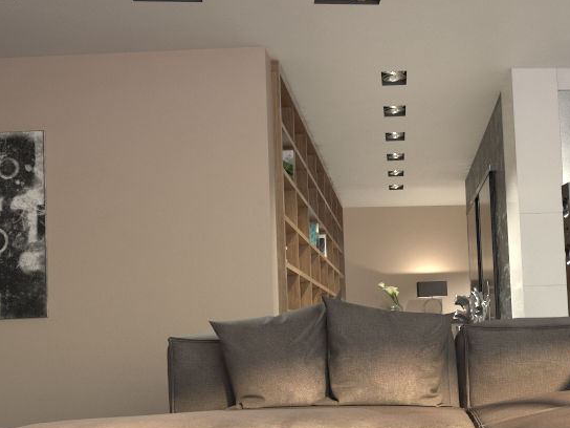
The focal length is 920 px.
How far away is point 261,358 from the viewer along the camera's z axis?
313cm

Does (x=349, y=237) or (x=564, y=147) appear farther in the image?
(x=349, y=237)

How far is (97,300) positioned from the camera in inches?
231

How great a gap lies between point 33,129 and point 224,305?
1.64 meters

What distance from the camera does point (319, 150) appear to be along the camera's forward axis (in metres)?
9.13

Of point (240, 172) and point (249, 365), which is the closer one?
point (249, 365)

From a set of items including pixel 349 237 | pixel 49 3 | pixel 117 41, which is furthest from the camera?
pixel 349 237

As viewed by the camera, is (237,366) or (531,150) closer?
(237,366)

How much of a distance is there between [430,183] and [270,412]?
8571 millimetres

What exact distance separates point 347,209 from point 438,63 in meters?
6.78

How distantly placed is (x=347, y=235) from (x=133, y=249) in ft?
24.0

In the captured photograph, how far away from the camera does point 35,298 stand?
589 centimetres

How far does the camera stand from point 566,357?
10.3ft

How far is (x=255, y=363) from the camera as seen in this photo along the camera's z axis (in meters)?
3.13

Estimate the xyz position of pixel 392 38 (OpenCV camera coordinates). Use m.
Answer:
(0.68, -1.09, 5.79)

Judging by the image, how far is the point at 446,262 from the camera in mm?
12959

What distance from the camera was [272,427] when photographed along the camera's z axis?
263 centimetres

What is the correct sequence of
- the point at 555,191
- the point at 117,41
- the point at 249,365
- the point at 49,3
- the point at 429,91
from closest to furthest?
1. the point at 249,365
2. the point at 49,3
3. the point at 117,41
4. the point at 555,191
5. the point at 429,91

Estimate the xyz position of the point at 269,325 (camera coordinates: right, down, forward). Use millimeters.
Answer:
(-51, 386, 3197)

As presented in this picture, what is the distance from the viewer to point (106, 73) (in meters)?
6.05

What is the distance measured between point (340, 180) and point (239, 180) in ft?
16.8

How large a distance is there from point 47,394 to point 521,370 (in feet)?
11.7

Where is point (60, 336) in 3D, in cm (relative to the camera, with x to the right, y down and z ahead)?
(-138, 76, 587)
